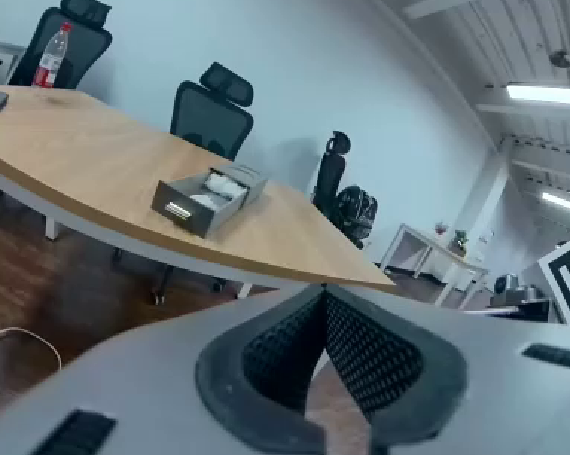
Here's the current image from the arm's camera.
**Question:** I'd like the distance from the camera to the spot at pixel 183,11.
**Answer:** 1.158 m

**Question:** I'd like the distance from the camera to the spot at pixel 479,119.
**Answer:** 2.239 m

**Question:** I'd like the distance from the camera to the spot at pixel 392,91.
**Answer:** 1.867 m

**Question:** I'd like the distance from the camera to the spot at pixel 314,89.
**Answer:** 1.706 m

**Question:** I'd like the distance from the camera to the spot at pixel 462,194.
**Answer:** 2.940 m

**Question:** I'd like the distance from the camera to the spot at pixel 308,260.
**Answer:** 0.496 m

